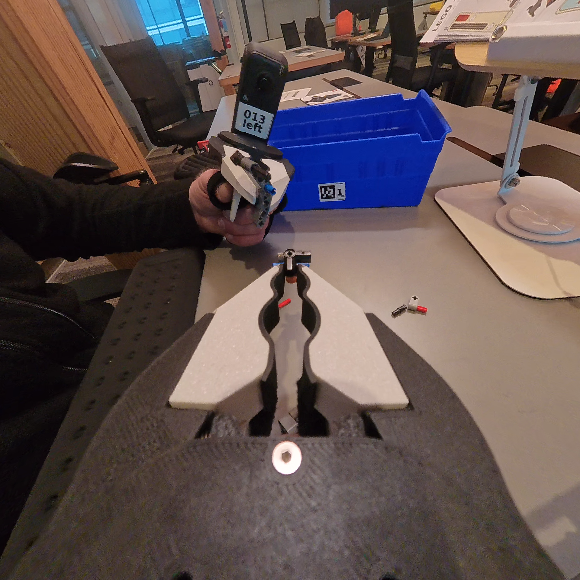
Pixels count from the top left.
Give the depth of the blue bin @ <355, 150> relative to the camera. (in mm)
319
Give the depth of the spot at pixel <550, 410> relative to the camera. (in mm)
176
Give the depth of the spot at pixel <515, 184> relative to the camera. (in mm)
328
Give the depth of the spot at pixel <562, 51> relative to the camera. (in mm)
195
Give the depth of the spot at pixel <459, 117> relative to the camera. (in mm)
585
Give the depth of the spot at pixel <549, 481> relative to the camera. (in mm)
152
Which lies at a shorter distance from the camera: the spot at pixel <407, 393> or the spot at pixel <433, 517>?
spot at pixel <433, 517>
